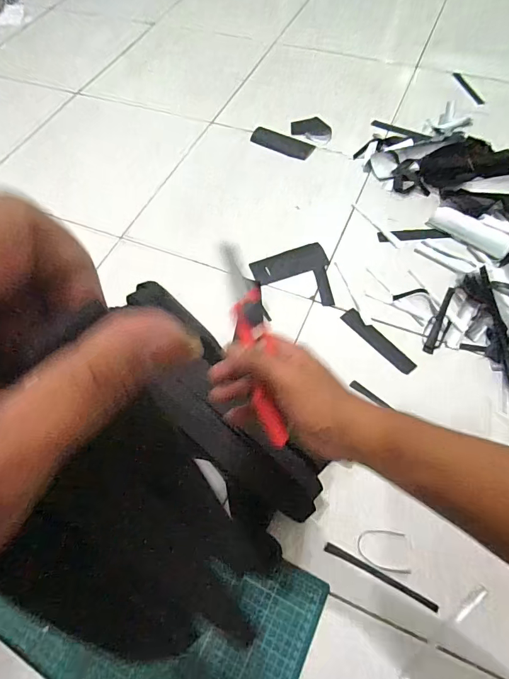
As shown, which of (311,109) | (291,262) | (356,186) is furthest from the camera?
(311,109)

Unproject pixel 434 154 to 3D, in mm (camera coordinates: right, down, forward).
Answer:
(365, -374, 813)

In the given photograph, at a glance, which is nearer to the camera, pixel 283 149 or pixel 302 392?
pixel 302 392

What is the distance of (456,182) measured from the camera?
0.782 metres

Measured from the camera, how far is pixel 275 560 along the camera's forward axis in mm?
497

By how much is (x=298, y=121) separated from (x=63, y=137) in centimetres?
56.0

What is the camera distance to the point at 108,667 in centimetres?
46.0

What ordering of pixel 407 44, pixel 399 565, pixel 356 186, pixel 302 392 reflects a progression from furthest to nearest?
pixel 407 44, pixel 356 186, pixel 399 565, pixel 302 392

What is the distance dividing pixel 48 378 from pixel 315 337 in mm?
576

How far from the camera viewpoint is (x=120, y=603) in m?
0.486

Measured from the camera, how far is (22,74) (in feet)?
3.929

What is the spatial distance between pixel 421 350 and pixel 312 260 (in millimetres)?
250

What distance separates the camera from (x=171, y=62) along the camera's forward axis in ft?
3.679

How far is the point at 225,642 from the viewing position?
18.22 inches

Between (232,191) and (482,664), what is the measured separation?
2.718 ft

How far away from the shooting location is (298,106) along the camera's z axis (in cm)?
96.8

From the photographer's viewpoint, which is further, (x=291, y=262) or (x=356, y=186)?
(x=356, y=186)

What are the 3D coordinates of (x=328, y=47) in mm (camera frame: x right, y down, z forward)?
(202, -797, 1098)

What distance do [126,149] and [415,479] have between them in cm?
94.4

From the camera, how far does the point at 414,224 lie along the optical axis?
2.510ft

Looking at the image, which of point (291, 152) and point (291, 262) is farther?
point (291, 152)

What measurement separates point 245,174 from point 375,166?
0.272 metres

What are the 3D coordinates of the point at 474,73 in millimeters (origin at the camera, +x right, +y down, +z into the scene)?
(544, -658, 995)
